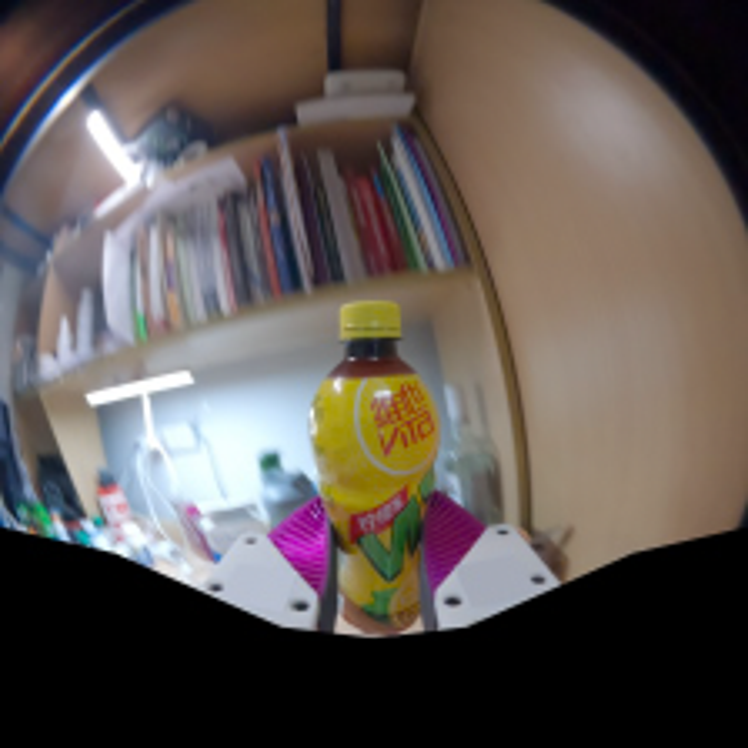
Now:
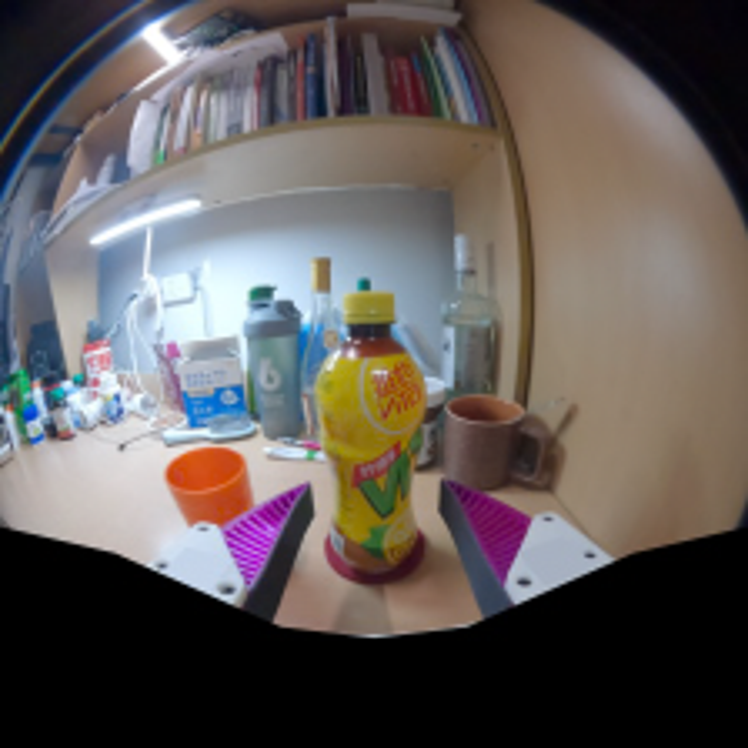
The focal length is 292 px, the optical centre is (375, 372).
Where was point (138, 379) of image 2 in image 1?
[158, 525]
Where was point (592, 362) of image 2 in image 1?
[583, 495]
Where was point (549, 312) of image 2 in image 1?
[541, 451]
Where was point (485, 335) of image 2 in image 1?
[486, 475]
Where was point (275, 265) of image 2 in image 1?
[274, 417]
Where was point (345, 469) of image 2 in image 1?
moved
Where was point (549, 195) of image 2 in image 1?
[530, 340]
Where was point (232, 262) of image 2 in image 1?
[231, 416]
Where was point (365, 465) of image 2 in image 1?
moved
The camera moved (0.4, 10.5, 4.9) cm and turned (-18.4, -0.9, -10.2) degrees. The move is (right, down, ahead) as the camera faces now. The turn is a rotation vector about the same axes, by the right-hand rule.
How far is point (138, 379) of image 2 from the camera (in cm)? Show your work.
Same point in image 1: (158, 525)
Lens distortion: too large to triangulate
Depth: about 57.0 cm
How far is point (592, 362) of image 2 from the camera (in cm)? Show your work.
Same point in image 1: (583, 495)
Lens distortion: too large to triangulate
Depth: about 22.8 cm
